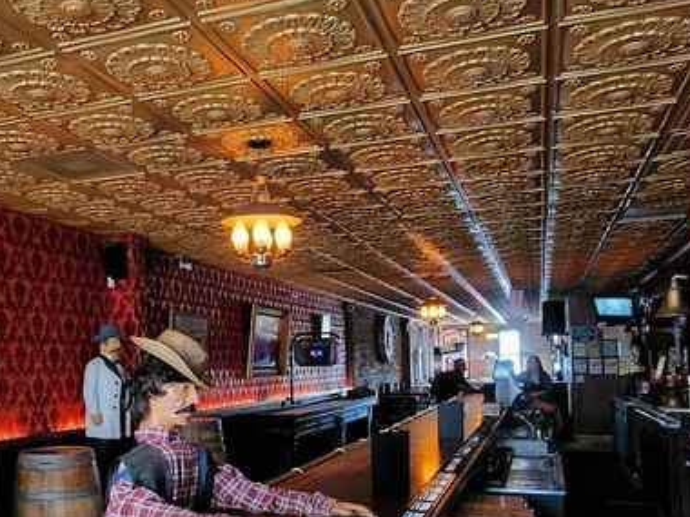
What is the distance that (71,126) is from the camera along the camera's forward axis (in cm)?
401

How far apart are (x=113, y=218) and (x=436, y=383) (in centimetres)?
653

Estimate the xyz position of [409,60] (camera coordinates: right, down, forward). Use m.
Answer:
(0.26, -0.87, 3.57)

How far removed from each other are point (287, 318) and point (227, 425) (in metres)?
3.61

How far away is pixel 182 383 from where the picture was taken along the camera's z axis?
7.55 feet

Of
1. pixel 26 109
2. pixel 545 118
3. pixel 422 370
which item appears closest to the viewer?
pixel 26 109

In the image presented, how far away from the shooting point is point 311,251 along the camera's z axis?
8.55 m

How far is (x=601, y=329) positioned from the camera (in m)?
15.5

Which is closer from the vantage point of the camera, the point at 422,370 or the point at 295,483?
the point at 295,483

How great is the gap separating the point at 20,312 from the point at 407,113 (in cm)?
369

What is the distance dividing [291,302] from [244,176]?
274 inches

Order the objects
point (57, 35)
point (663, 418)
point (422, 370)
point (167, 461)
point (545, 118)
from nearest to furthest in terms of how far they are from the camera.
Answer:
point (167, 461) < point (57, 35) < point (545, 118) < point (663, 418) < point (422, 370)

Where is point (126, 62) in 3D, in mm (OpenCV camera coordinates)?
(-975, -858, 3276)

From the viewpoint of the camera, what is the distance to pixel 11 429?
563cm

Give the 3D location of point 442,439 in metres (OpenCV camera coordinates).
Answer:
(0.55, 1.06, 4.30)

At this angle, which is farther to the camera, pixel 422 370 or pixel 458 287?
pixel 422 370

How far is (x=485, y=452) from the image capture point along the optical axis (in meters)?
4.52

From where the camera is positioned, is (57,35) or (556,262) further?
(556,262)

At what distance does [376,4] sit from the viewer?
3004 millimetres

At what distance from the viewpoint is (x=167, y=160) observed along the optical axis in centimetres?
477

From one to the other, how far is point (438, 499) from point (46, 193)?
4010 millimetres

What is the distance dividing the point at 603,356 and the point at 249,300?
8.45 metres

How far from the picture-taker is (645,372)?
12.9m
